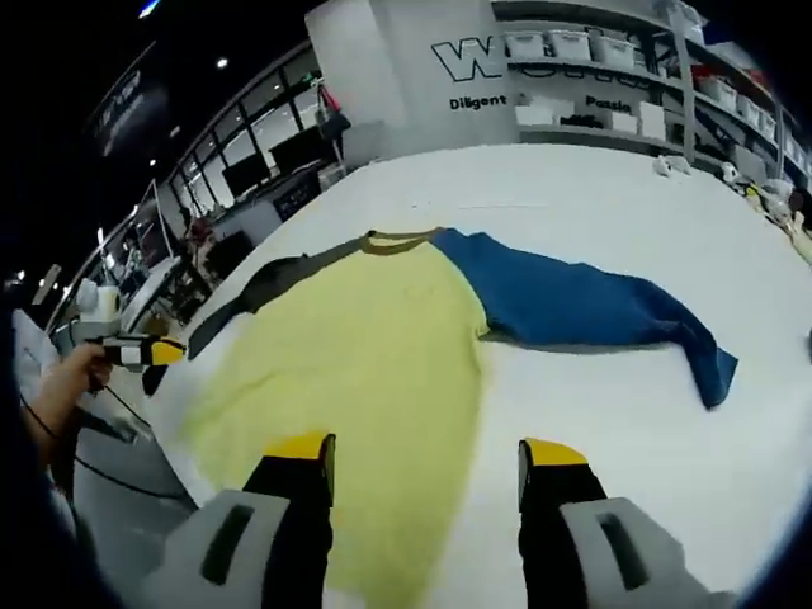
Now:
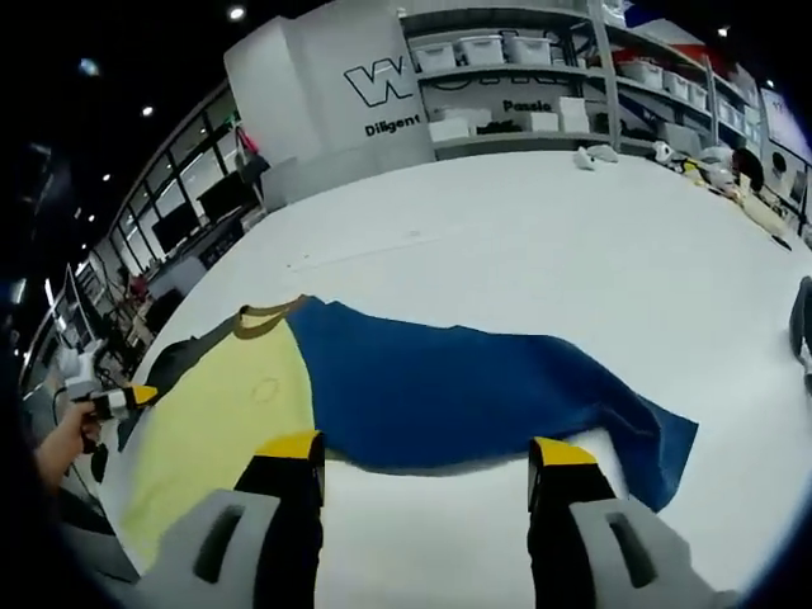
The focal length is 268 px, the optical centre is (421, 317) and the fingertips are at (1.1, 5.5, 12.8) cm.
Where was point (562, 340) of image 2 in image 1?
[654, 283]
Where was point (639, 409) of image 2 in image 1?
[704, 331]
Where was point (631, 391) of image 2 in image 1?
[695, 319]
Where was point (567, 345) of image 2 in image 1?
[657, 286]
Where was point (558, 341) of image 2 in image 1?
[652, 283]
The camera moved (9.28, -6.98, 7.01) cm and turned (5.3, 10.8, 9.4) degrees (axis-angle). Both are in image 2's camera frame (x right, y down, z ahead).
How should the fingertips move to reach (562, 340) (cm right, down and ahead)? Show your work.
Same point in image 1: (654, 283)
Lens distortion: too large to triangulate
Depth ≈ 18.7 cm
Right of the camera ≈ 11.0 cm
Down from the camera ≈ 1.8 cm
Offset = (right, down, depth) − fingertips = (11.0, 1.8, 18.7) − (1.1, 5.5, 12.8) = (9.9, -3.7, 5.9) cm
Is that point where the fingertips would close? no
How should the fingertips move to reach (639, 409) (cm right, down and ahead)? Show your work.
Same point in image 1: (704, 331)
Lens distortion: too large to triangulate
Depth ≈ 12.4 cm
Right of the camera ≈ 14.2 cm
Down from the camera ≈ 6.0 cm
Offset = (right, down, depth) − fingertips = (14.2, 6.0, 12.4) − (1.1, 5.5, 12.8) = (13.1, 0.5, -0.4) cm
Is that point where the fingertips would close? no
